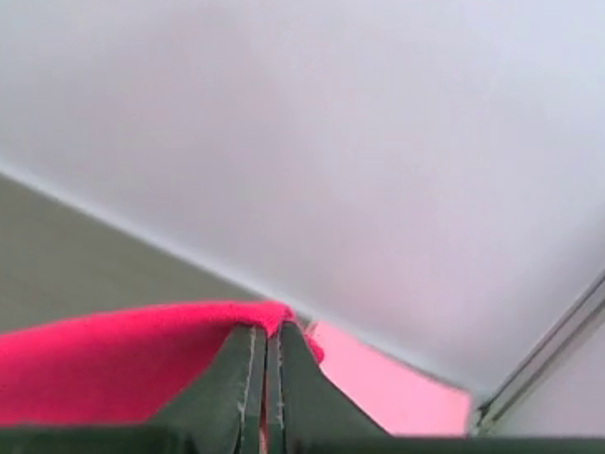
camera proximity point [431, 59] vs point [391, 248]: Point [431, 59].
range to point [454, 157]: 77.2 centimeters.
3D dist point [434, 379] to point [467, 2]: 53.1 centimeters.
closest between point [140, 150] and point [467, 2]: Point [467, 2].
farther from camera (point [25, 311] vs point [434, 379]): Point [434, 379].
